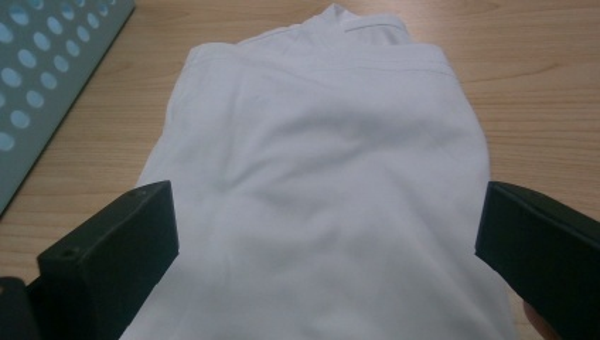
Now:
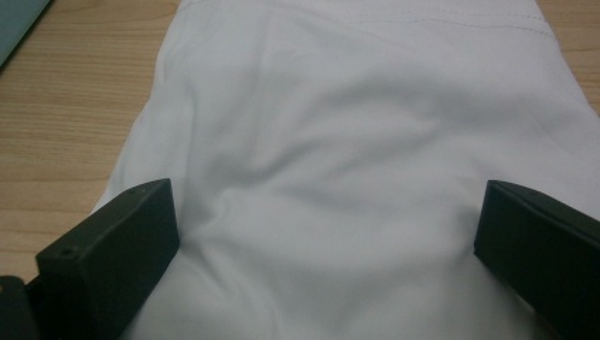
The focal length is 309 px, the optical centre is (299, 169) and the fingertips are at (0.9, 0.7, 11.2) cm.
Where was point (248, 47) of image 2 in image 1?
[228, 95]
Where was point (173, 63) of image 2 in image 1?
[177, 109]
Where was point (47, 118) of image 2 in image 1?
[94, 151]
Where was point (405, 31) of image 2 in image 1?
[341, 77]
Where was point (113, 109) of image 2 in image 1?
[138, 143]
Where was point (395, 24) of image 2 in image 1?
[335, 72]
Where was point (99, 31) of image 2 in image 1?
[129, 87]
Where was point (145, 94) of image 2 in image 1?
[159, 131]
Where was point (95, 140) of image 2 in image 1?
[125, 165]
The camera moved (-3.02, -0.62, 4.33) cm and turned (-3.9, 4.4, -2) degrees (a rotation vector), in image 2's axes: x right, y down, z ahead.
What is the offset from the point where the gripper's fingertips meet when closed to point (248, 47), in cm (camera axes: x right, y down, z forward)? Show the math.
Match in image 1: (228, 95)
Lens distortion: small
Corrected for the turn = (228, 95) rotated by (3.9, -4.4, 2) degrees = (204, 68)
Disparity in x = 204 - 248 = -44 px
Pixels from centre = 204 - 299 = -95 px
Depth = (focal length * move right - pixels from centre * move ahead) / disparity = (309 * (-3.02) - (-95) * 4.33) / (-44) = (-933.18 - (-411.35)) / (-44) = -521.83 / (-44) = 11.9 cm
Right of the camera = (x - centre x) * depth / focal length = (248 - 299) * 11.9 / 309 = -2.0 cm
Down from the camera = (y - centre y) * depth / focal length = (47 - 169) * 11.9 / 309 = -4.7 cm
From the fingertips = (right, down, depth) - fingertips = (-2.0, -4.7, 11.9) - (0.9, 0.7, 11.2) = (-2.9, -5.4, 0.7) cm
If I closed now, would that point be between the fingertips? no
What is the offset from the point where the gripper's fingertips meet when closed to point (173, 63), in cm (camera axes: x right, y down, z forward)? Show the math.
Match in image 1: (177, 109)
Lens distortion: small
Corrected for the turn = (177, 109) rotated by (3.9, -4.4, 2) degrees = (149, 79)
Disparity in x = 149 - 173 = -24 px
Pixels from centre = 149 - 299 = -150 px
Depth = (focal length * move right - pixels from centre * move ahead) / disparity = (309 * (-3.02) - (-150) * 4.33) / (-24) = (-933.18 - (-649.5)) / (-24) = -283.68 / (-24) = 11.8 cm
Right of the camera = (x - centre x) * depth / focal length = (173 - 299) * 11.8 / 309 = -4.8 cm
Down from the camera = (y - centre y) * depth / focal length = (63 - 169) * 11.8 / 309 = -4.0 cm
From the fingertips = (right, down, depth) - fingertips = (-4.8, -4.0, 11.8) - (0.9, 0.7, 11.2) = (-5.7, -4.7, 0.6) cm
If I closed now, would that point be between the fingertips? no
